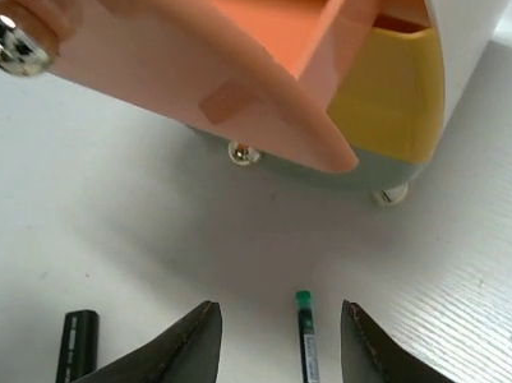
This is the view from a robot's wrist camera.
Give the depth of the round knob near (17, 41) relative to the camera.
154 mm
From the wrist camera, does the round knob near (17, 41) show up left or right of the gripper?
left
